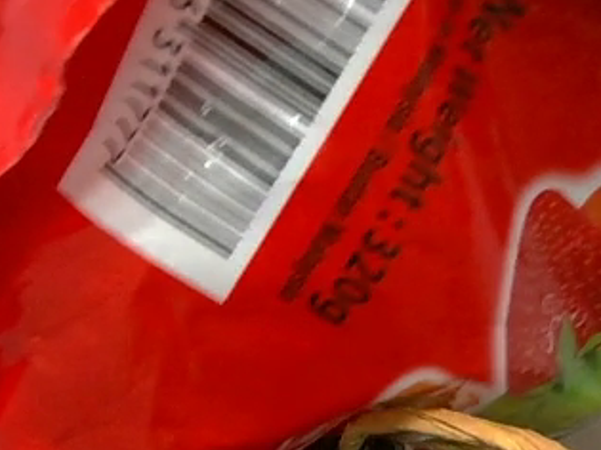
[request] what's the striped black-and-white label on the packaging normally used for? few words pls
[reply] Scanning to identify the product
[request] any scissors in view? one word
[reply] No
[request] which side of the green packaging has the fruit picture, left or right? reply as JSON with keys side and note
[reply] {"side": "right", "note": "the packaging is red, not green"}
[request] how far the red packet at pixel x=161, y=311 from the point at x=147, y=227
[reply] Roughly 0.4 in.
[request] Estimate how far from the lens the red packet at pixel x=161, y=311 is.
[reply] Roughly 3.5 in.
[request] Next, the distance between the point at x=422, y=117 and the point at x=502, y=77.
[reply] Roughly 0.4 in.
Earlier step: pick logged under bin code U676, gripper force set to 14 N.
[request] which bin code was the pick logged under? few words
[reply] Bin code U676
